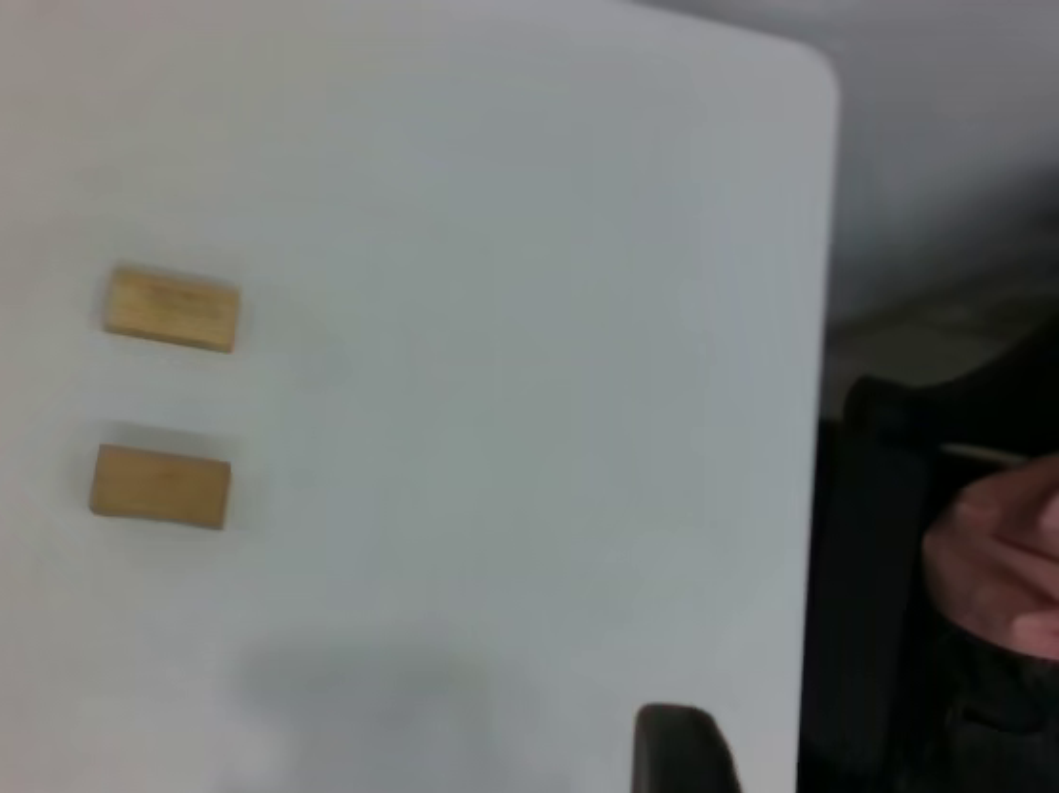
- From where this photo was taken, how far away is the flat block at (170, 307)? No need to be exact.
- approx. 0.57 m
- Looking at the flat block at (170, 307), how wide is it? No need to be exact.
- approx. 0.03 m
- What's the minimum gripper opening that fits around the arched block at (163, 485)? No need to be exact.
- approx. 0.03 m
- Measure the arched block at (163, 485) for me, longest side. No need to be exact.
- approx. 0.06 m
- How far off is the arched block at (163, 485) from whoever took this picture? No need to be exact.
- approx. 0.55 m
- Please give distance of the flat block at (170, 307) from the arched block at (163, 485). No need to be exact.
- approx. 0.09 m
